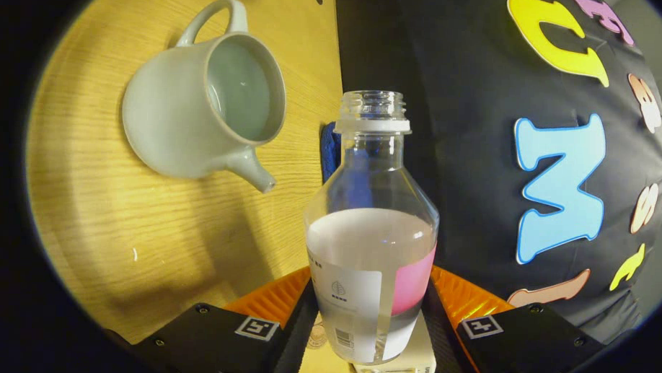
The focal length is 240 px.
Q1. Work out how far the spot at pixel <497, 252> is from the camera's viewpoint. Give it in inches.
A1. Around 15.0 in.

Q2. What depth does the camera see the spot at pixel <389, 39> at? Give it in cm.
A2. 39.1 cm or so.

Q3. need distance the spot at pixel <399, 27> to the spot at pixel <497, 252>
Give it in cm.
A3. Approximately 61.5 cm.

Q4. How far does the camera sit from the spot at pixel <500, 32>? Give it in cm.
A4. Looks like 28.8 cm.

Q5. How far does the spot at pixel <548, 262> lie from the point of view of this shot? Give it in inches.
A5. About 13.3 in from the camera.

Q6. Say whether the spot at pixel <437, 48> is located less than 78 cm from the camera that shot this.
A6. Yes.

